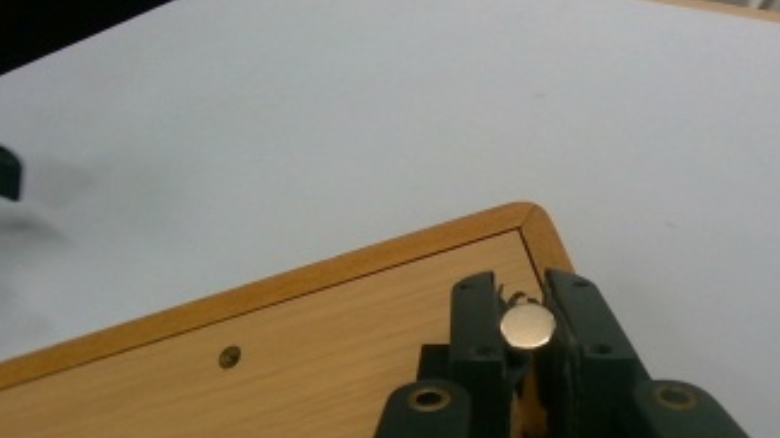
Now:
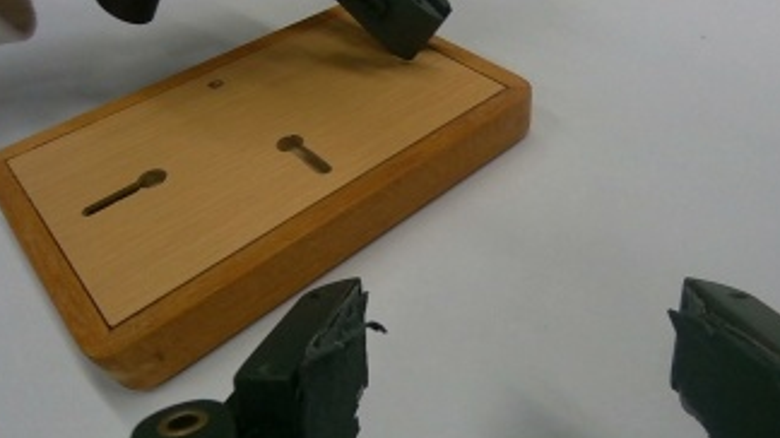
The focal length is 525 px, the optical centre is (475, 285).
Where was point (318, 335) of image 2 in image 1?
on the gripper
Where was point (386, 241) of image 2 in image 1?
out of view
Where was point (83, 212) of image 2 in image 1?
out of view
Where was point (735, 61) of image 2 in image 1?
[734, 269]
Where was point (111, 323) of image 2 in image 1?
out of view
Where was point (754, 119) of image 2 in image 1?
[770, 378]
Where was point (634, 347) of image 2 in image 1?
out of view
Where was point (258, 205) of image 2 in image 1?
out of view
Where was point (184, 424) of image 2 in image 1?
on the gripper
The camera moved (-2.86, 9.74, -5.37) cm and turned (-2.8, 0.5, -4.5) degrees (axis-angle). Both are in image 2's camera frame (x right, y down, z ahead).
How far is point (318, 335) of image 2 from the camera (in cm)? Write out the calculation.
In image 1: it moves with the camera, so can't triangulate
Depth: about 7.8 cm
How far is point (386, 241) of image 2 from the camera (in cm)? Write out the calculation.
In image 1: out of view, so can't triangulate
Depth: about 18.5 cm
